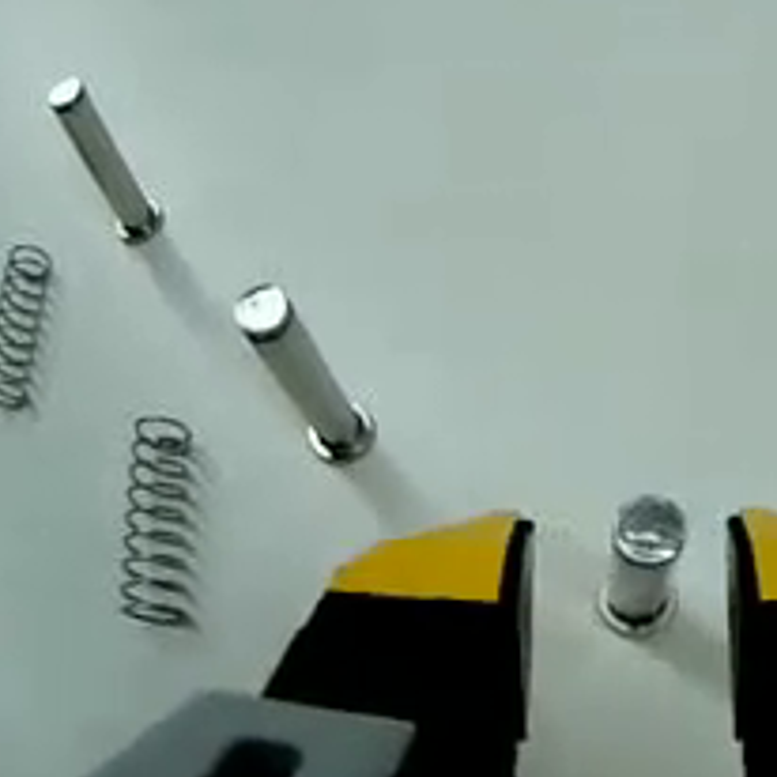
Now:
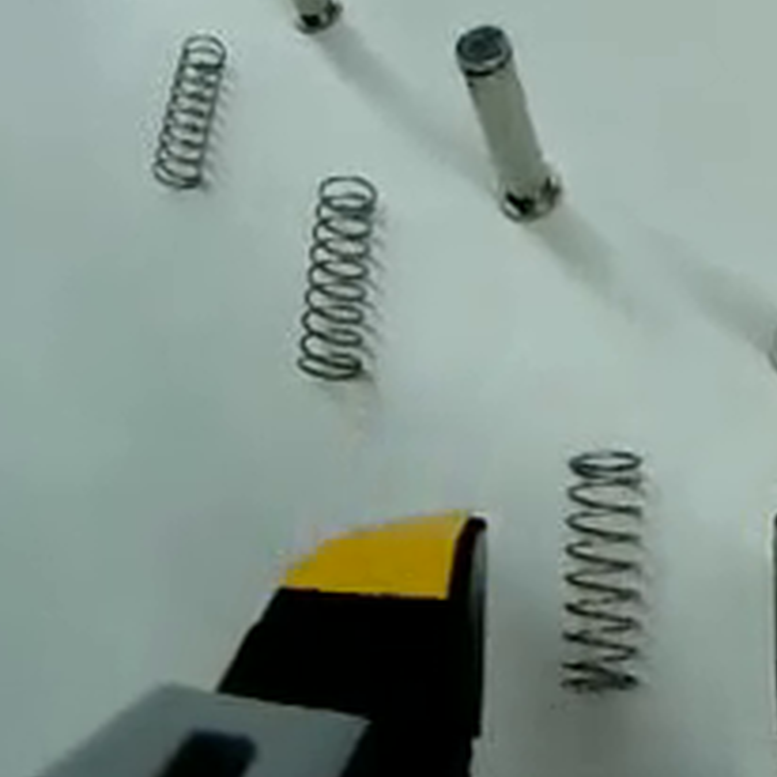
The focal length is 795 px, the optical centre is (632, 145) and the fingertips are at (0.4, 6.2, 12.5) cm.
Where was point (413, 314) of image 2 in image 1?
[231, 559]
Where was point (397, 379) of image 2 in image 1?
[219, 625]
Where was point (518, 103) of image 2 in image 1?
[312, 357]
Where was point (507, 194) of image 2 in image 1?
[319, 437]
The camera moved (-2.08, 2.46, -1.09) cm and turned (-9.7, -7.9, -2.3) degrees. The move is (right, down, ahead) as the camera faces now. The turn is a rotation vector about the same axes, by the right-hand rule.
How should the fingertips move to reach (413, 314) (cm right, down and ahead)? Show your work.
In image 1: (231, 559)
Lens distortion: too large to triangulate
Depth by eye ≈ 18.7 cm
Right of the camera ≈ -5.4 cm
Down from the camera ≈ 4.2 cm
Offset = (right, down, depth) − fingertips = (-5.4, 4.2, 18.7) − (0.4, 6.2, 12.5) = (-5.8, -2.0, 6.2) cm
Between the fingers? no
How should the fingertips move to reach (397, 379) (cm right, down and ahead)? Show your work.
In image 1: (219, 625)
Lens distortion: too large to triangulate
Depth by eye ≈ 17.8 cm
Right of the camera ≈ -5.6 cm
Down from the camera ≈ 5.6 cm
Offset = (right, down, depth) − fingertips = (-5.6, 5.6, 17.8) − (0.4, 6.2, 12.5) = (-6.0, -0.6, 5.3) cm
Between the fingers? no
